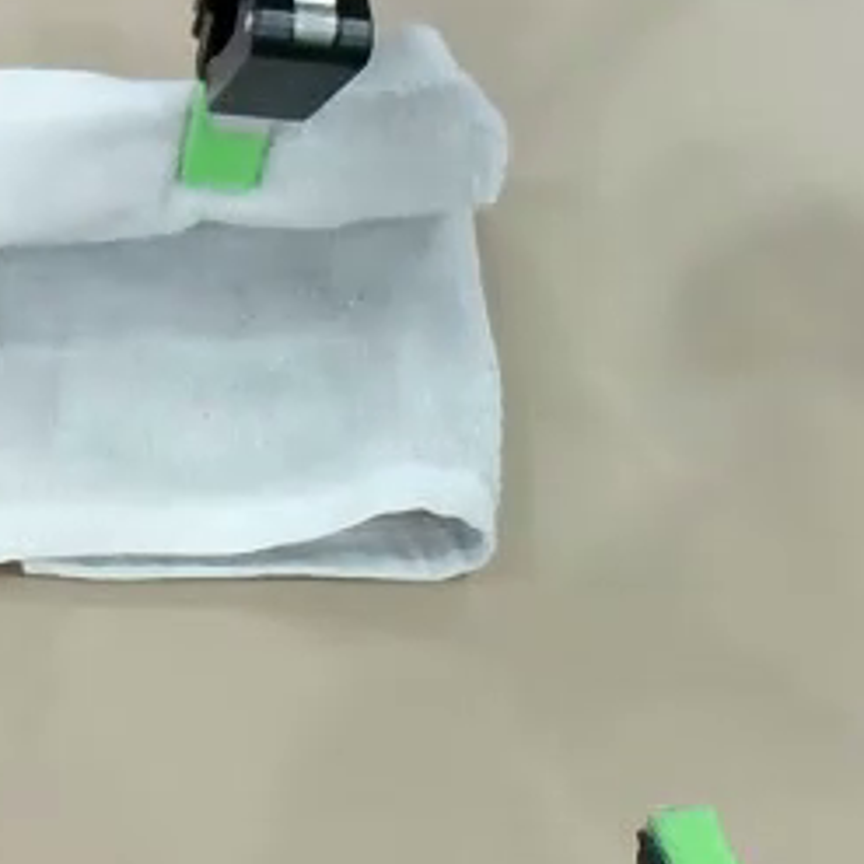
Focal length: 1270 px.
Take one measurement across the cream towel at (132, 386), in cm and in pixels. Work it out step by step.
Actual size ≈ 14.8 cm
Endpoints: (132, 82), (132, 575)
Size in the image = 575 − 82 = 493 px
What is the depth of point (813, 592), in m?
0.39
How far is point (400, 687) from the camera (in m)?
0.36
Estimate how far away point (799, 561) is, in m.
0.39
